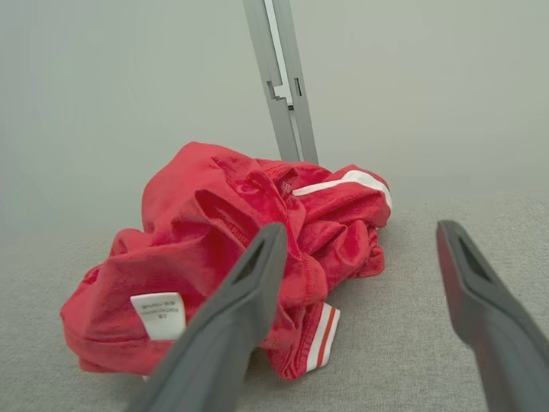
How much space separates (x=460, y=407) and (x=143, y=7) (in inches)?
32.14

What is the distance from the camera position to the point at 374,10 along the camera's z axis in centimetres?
63.8

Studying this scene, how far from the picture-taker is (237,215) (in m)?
0.211

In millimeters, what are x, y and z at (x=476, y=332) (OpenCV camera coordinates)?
(43, 27, 75)

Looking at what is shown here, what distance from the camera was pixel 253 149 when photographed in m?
0.817

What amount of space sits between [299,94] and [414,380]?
61.0 cm

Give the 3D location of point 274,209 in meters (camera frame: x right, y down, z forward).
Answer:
(0.001, 0.003, 0.269)

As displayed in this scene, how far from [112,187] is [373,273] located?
0.784m

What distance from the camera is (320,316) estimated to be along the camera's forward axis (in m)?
0.273

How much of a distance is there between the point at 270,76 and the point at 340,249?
53.8 cm

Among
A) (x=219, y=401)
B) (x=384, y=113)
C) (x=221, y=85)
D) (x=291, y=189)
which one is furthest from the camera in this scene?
(x=221, y=85)

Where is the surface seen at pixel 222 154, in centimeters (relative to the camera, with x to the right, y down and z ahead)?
(-3.8, -3.9, 29.8)

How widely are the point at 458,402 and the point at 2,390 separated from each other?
34.8 centimetres

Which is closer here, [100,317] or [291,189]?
[100,317]

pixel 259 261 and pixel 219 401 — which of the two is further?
pixel 259 261

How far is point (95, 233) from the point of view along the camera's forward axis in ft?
1.988

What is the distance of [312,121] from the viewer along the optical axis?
760 millimetres

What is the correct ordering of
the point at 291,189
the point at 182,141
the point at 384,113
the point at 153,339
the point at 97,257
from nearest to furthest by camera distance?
the point at 153,339, the point at 291,189, the point at 97,257, the point at 384,113, the point at 182,141

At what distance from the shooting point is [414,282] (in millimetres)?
314

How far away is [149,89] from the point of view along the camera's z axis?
0.825m

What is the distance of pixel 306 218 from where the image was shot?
307mm

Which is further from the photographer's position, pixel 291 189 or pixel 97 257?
pixel 97 257

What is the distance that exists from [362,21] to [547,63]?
33.9 centimetres
